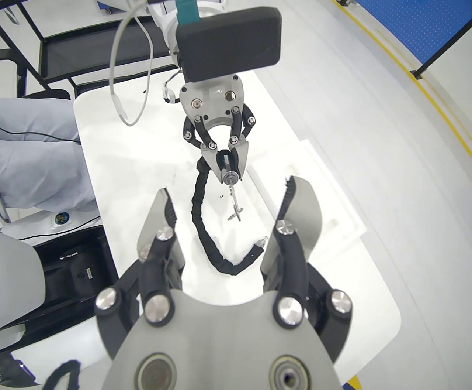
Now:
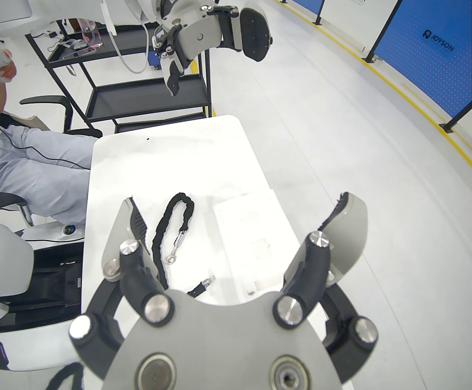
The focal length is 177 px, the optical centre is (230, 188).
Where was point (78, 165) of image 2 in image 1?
[54, 137]
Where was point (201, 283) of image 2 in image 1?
[255, 245]
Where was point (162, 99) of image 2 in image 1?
[134, 45]
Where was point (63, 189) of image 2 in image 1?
[45, 170]
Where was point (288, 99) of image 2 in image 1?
hidden
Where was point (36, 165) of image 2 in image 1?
[1, 144]
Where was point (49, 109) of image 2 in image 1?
out of view
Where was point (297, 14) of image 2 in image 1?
out of view
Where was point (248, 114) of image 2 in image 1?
hidden
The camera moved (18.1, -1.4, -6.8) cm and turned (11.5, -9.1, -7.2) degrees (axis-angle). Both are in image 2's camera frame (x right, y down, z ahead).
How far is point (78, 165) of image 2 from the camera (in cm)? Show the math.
Match in image 1: (54, 137)
Lens distortion: too large to triangulate
Estimated depth ≈ 73.2 cm
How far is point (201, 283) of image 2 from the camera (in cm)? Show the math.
Match in image 1: (255, 245)
Lens distortion: small
Without the rotation = (255, 245) rotated by (-11.5, 9.1, 7.2) degrees = (278, 295)
Disparity in x = 278 - 201 = 77 px
Pixels from centre = 278 - 230 = 48 px
Depth = (focal length * move right - pixels from centre * move ahead) / disparity = (177 * 18.1 - 48 * (-6.8)) / 77 = (3203.7 - (-326.4)) / 77 = 3530.1 / 77 = 45.8 cm
